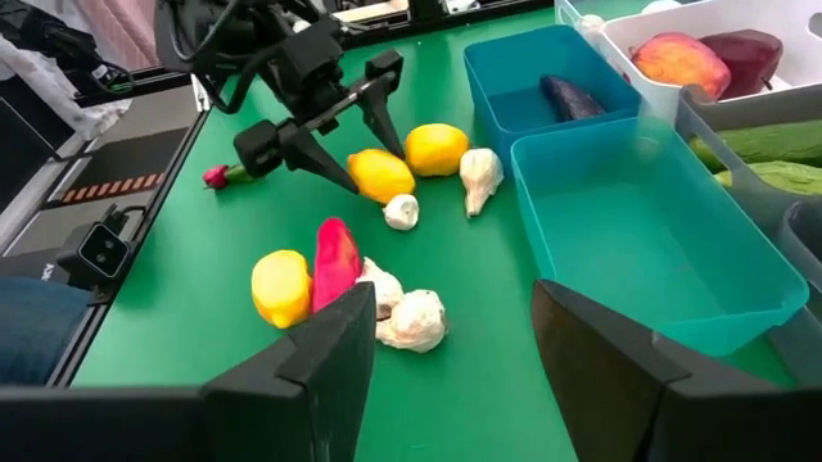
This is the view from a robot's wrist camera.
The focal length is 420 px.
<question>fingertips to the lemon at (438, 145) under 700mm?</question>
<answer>yes</answer>
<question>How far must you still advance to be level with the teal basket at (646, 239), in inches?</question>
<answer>8.5in</answer>
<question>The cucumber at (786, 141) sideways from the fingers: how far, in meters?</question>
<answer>right 0.288m</answer>
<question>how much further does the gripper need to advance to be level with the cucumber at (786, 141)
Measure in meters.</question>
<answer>0.238m</answer>
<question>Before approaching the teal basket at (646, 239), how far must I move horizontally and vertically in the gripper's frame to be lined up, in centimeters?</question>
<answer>right 18.0cm; down 6.7cm</answer>
